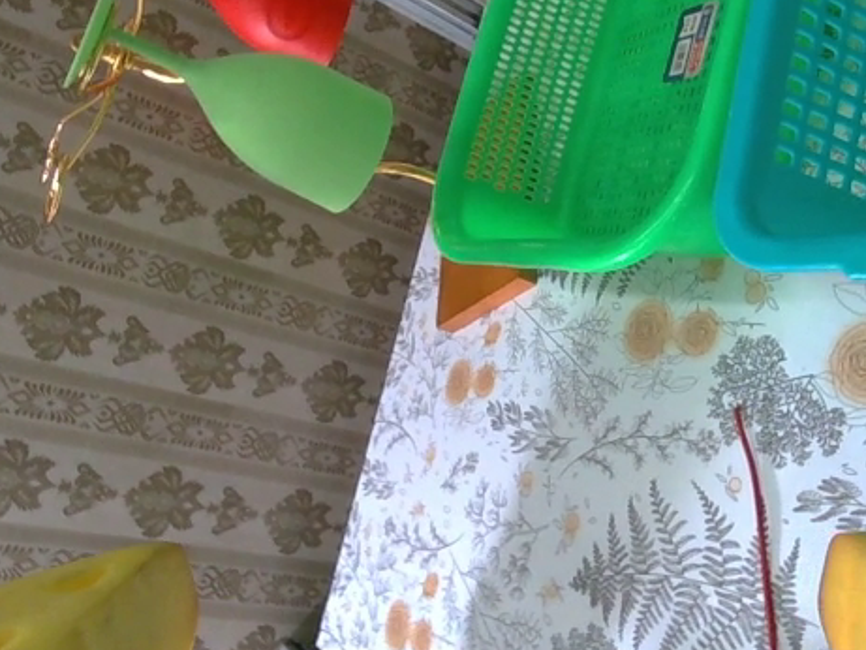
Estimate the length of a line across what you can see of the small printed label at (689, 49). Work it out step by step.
Physical size ≈ 5.3 cm
Edge pixels: (682, 79), (701, 6)
Apparent size = √((701 - 682)² + (79 - 6)²) = 75 px
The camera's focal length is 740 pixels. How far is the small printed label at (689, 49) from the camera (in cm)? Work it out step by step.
Depth = focal length × physical size / apparent size = 740 × 5.3 / 75 = 52.3 cm
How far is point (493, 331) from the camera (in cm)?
60.4
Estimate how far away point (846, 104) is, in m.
0.312
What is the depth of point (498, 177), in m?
0.547
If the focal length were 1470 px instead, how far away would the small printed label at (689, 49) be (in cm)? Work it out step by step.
Depth = focal length × physical size / apparent size = 1470 × 5.3 / 75 = 103.9 cm
